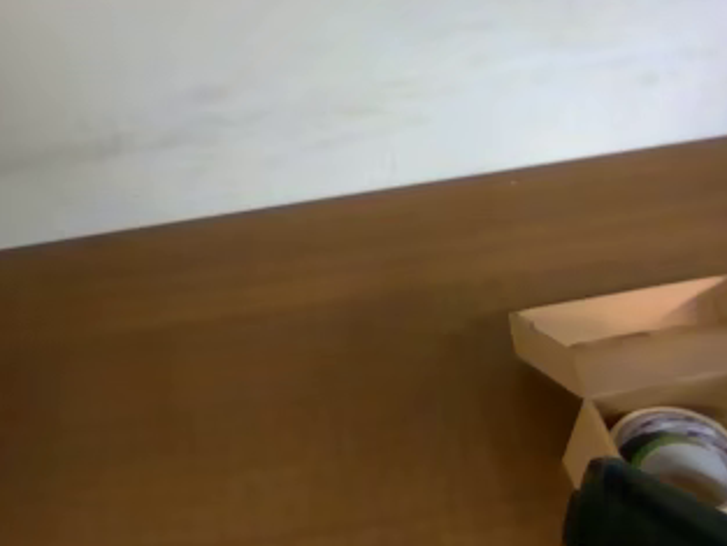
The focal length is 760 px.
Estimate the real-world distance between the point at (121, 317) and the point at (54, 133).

The straight-line distance between the point at (121, 317) and the point at (54, 133) is 20.7 cm.

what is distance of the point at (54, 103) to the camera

The distance from the camera to the point at (54, 103) is 71.2 cm.

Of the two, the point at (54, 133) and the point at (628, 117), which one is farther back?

Checking the point at (54, 133) against the point at (628, 117), the farther from the camera turns out to be the point at (628, 117).

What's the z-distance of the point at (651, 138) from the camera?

From where the picture was taken, the point at (651, 138) is about 91.4 cm away.

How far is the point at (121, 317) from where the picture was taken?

Seen from the camera, the point at (121, 317) lies at a depth of 78.1 cm.

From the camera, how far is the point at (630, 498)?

The point at (630, 498) appears at a camera distance of 9.2 cm.

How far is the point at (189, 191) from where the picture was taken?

In camera coordinates, the point at (189, 191) has a depth of 83.9 cm.

